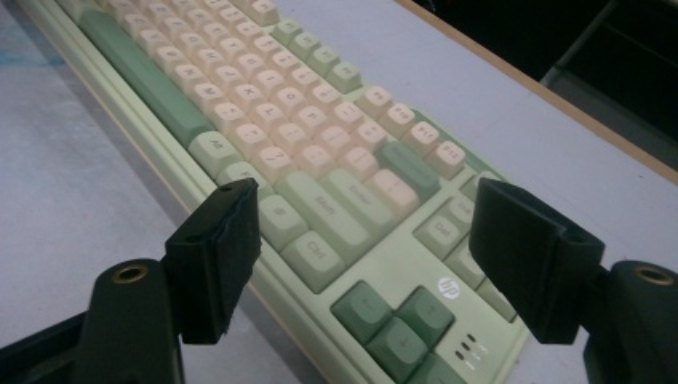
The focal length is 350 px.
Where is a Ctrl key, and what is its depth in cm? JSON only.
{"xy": [309, 255], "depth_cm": 14.1}
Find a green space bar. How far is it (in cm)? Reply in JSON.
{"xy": [178, 112], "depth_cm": 17.1}
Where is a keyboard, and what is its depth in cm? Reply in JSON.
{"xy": [239, 101], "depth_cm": 19.1}
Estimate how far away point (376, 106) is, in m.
0.21
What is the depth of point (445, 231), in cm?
16.6
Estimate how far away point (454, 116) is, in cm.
30.4
